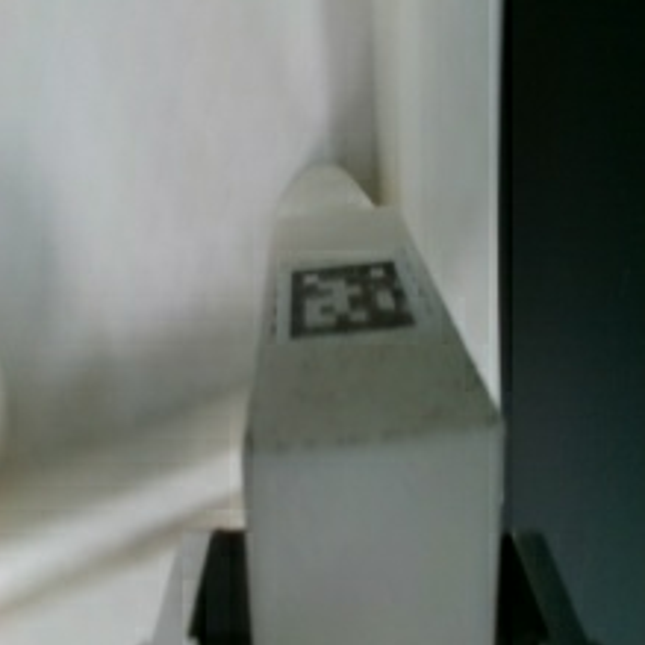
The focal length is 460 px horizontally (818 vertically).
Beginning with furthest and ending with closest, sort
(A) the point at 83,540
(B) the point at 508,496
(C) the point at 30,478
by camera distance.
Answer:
(B) the point at 508,496, (C) the point at 30,478, (A) the point at 83,540

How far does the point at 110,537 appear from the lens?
5.01 inches

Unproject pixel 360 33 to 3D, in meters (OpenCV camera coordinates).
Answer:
(0.011, -0.048, 0.138)

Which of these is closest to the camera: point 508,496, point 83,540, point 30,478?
point 83,540

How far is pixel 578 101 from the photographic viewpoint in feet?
0.50

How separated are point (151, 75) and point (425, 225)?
0.263 feet

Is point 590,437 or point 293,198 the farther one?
point 590,437

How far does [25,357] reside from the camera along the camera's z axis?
0.14 metres

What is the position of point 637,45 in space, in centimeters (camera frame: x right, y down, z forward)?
(10.4, -5.2, 15.2)

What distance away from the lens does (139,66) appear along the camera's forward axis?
13.1 centimetres

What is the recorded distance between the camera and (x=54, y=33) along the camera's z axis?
0.13 m

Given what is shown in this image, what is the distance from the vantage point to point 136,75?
0.13 metres

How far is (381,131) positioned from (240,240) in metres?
0.05

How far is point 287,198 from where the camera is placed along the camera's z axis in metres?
0.14

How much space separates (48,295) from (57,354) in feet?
0.04

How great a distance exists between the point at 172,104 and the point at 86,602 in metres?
0.08

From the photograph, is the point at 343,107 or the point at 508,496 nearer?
the point at 343,107

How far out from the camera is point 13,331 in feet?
0.46

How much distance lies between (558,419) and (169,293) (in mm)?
141

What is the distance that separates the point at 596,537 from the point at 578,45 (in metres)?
0.11

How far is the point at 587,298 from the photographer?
6.57 inches

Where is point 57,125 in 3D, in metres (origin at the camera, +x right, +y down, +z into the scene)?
(-0.074, -0.031, 0.131)

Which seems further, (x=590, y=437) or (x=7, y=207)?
(x=590, y=437)
